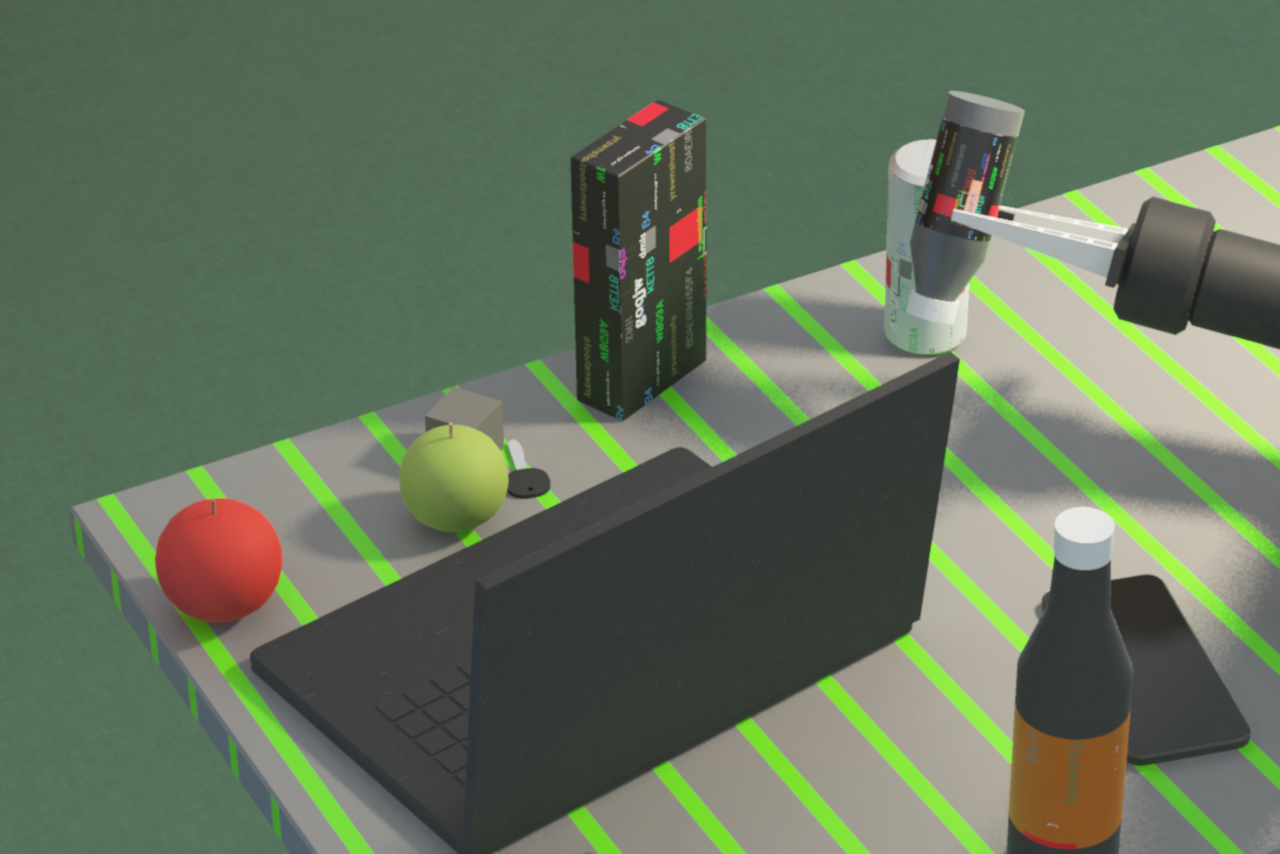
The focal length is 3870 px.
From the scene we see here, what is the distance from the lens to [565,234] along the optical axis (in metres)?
4.34

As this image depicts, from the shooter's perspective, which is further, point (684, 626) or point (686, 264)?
point (686, 264)

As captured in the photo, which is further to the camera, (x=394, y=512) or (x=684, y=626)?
(x=394, y=512)

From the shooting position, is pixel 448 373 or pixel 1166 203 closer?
pixel 1166 203

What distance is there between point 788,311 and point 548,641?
557mm

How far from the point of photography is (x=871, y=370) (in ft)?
8.08

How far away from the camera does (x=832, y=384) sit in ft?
8.04

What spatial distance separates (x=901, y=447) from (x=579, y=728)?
0.24 meters

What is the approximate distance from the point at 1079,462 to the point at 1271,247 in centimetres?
18.5

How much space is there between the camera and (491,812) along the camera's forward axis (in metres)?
2.07

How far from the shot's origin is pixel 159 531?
2.34m

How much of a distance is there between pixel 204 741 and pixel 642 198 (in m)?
1.43

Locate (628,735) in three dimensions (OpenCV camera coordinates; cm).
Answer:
(-0.6, 16.9, 211.5)

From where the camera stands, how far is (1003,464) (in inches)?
93.72

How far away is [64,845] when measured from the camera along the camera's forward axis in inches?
138.75

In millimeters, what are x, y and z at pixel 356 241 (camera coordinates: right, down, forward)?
(-318, -208, 4337)

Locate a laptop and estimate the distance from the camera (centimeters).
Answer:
(630, 618), 205.2 centimeters

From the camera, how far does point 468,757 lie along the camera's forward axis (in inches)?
80.33
